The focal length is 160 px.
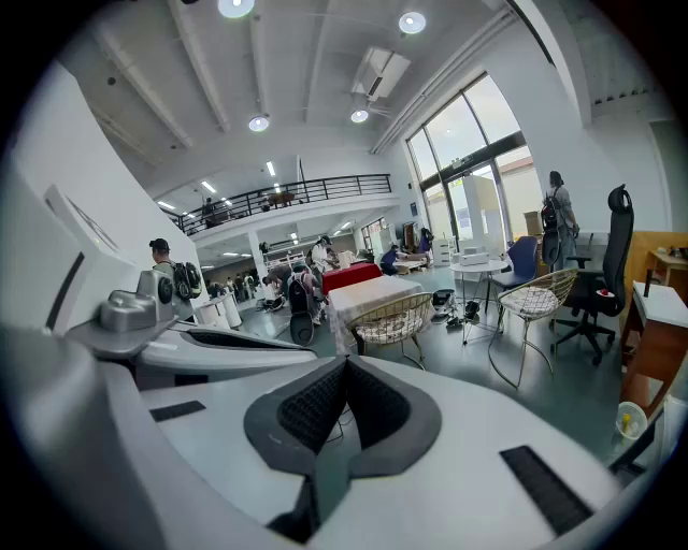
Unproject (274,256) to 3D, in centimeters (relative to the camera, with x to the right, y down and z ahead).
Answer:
(-246.7, -62.7, 522.0)

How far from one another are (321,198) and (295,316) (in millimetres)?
4237

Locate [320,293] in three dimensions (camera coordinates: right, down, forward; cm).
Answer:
(-39.0, 28.5, 236.6)

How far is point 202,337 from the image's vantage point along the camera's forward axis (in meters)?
0.09

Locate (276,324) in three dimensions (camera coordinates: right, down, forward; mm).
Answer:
(-1315, 943, 2818)

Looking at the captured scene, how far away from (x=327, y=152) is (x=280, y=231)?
3.23 metres

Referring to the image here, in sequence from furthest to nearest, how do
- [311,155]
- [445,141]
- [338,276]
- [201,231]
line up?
1. [311,155]
2. [201,231]
3. [445,141]
4. [338,276]

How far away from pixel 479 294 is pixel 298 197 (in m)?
5.36

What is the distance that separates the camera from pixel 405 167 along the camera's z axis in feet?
15.17

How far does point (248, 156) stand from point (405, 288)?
5843 mm

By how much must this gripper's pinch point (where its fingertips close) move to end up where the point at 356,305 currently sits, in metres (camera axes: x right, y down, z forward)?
(0.064, 0.142, 0.897)

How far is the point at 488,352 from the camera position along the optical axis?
3.295 ft

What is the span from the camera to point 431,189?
440.0cm

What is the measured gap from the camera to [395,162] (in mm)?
4993

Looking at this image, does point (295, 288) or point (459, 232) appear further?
point (459, 232)

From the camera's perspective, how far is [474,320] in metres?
1.47

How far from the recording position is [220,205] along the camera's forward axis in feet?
14.22

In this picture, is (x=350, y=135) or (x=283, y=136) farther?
(x=350, y=135)

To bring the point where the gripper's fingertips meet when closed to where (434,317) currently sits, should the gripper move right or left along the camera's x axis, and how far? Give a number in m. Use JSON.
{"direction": "right", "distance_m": 1.078}

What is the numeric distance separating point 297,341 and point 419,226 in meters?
4.85

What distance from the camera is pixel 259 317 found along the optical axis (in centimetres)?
344.1

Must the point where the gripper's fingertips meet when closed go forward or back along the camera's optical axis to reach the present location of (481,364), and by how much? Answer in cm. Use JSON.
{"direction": "forward", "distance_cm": 82.6}

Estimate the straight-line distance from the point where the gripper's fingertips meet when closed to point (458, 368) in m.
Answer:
1.40

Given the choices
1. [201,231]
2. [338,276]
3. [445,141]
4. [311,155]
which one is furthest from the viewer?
[311,155]

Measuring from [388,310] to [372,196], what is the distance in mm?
5096

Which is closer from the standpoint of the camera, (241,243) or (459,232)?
(459,232)

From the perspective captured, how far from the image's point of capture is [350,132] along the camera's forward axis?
15.317 feet
